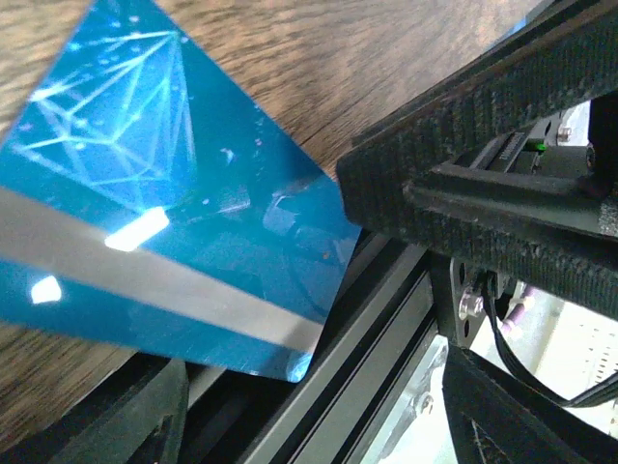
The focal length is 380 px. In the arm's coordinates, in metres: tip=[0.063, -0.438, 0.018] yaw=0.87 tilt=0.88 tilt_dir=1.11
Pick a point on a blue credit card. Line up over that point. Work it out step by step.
Blue credit card: pixel (170, 227)
Spot straight below the gripper: (287, 359)
Gap right in the image ≈ -0.028 m
Gap up in the image ≈ 0.041 m
Image right, in the arm's axes = (cos(yaw), sin(yaw)) = (cos(0.87), sin(0.87)) = (0.645, 0.764)
Image up, in the arm's axes = (-sin(yaw), cos(yaw)) = (-0.764, 0.645)
Move = gap right × image right + gap up × image up = -0.028 × (0.645, 0.764) + 0.041 × (-0.764, 0.645) = (-0.049, 0.005) m
New position = tip + move = (0.063, -0.438) + (-0.049, 0.005) = (0.014, -0.433) m
Distance to move = √((-0.049)² + 0.005²) = 0.049 m
Lined up to begin with (within 0.02 m)? 0.049 ≥ 0.02, so no
